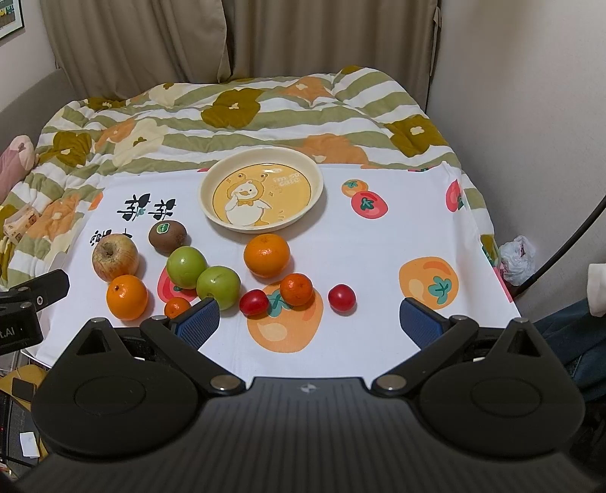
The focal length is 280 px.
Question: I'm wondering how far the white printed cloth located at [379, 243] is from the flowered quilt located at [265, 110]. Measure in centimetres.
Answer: 75.6 cm.

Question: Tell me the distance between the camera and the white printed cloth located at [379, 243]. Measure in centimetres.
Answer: 40.3 cm.

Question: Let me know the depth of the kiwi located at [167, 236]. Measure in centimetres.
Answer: 37.1 cm.

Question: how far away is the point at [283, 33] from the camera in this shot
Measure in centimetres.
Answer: 113.5 cm.

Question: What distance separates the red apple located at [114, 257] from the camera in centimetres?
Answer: 32.2 cm.

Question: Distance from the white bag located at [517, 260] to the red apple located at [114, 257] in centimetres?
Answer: 97.4 cm.

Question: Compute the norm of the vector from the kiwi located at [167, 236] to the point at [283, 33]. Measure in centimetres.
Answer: 125.7 cm.

